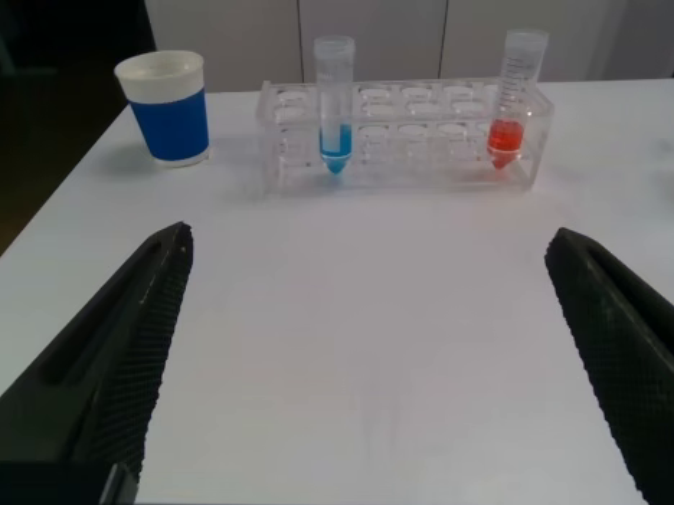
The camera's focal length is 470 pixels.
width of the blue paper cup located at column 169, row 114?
6.4 cm

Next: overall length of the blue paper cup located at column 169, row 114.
10.7 cm

